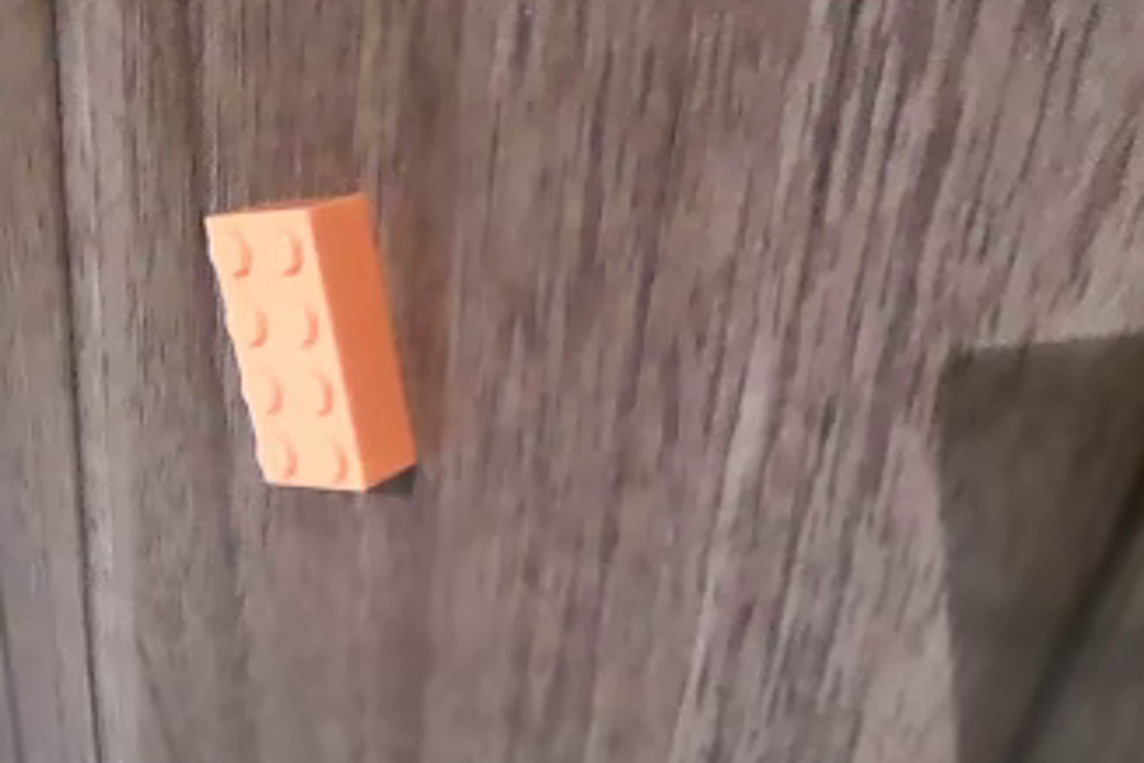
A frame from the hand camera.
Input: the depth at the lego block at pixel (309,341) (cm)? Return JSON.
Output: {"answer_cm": 14.2}
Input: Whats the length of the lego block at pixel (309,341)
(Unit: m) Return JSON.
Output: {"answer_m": 0.034}
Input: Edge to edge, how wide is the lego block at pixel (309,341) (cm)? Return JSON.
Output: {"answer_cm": 2.0}
